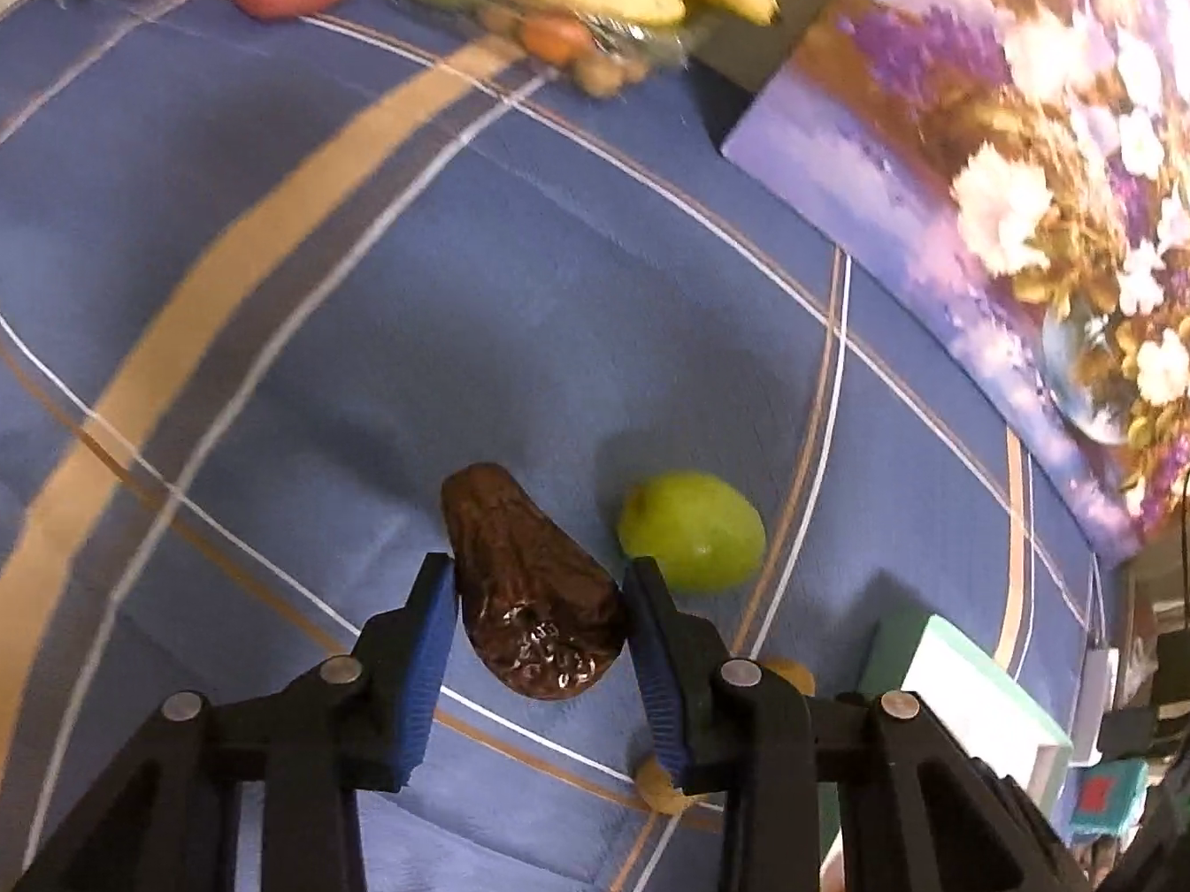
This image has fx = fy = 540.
Judging by the image, how wide do you think the brown fruit is (inches)? Format: JSON
Answer:
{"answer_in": 1.2}
Could you estimate how far the brown fruit is from the camera (inches)? Format: JSON
Answer:
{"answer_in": 4.2}
